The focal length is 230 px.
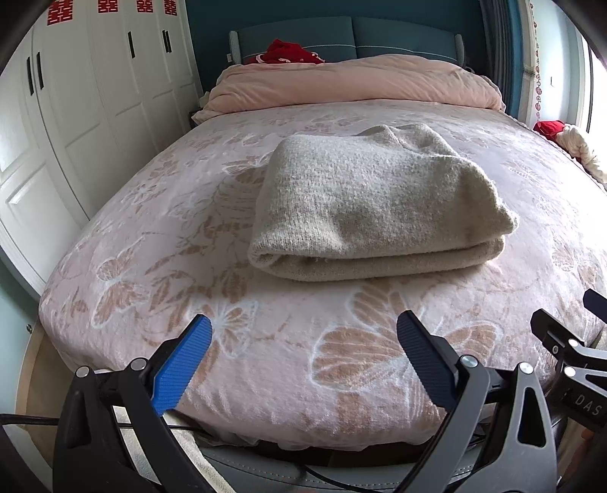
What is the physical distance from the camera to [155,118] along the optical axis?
3.679 ft

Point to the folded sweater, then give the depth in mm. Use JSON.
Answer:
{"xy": [371, 204], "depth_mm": 178}

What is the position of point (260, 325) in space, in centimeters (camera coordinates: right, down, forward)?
(-3.2, 5.9, 16.7)

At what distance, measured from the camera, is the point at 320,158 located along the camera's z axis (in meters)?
0.218

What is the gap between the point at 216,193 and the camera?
0.325 m

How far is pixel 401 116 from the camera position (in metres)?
0.599

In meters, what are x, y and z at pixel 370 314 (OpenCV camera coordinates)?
(0.051, 0.050, 0.164)

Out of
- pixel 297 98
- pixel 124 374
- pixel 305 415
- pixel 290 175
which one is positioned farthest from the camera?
pixel 297 98

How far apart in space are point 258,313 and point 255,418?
82mm

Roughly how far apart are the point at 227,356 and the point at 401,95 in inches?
44.60

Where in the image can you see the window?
(595,75)

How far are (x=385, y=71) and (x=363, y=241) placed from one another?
1084 millimetres

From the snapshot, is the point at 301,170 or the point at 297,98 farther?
the point at 297,98

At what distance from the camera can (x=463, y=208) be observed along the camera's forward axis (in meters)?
0.163

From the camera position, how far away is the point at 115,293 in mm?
197

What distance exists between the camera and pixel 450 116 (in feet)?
2.090

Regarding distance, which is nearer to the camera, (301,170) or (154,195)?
(301,170)

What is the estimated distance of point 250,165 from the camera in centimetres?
38.5

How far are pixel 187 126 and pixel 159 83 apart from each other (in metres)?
0.476
